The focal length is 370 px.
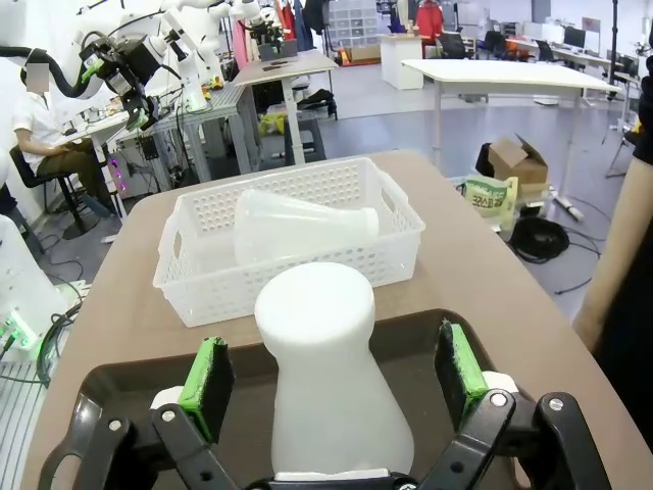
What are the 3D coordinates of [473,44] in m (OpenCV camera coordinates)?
(2.565, -3.678, 5.408)

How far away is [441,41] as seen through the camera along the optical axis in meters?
4.993

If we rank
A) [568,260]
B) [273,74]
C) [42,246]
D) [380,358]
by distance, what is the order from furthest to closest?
[42,246]
[273,74]
[568,260]
[380,358]

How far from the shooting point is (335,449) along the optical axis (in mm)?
183

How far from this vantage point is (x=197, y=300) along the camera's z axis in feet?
1.209

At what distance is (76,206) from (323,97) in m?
2.664

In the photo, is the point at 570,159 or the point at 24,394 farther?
the point at 570,159

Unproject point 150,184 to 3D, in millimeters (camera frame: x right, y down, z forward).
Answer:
(-1483, -586, 2821)

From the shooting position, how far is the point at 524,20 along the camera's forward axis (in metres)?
5.198

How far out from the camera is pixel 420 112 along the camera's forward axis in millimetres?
3831

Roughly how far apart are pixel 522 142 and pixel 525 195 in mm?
349

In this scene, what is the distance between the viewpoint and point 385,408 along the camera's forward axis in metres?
0.194

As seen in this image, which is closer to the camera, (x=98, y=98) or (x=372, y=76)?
(x=98, y=98)

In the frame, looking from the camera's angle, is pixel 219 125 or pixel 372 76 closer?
pixel 219 125

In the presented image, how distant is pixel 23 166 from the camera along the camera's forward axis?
213.3 cm

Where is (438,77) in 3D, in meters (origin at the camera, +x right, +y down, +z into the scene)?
(0.484, -0.775, 1.445)

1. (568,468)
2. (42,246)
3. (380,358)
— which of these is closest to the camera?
(568,468)

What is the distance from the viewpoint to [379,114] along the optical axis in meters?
3.854

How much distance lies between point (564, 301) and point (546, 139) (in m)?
2.457

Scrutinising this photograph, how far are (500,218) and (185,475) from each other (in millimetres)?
1962

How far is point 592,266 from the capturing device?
65.37 inches

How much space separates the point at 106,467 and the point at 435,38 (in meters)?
6.380

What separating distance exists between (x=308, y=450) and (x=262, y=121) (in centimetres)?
373.8
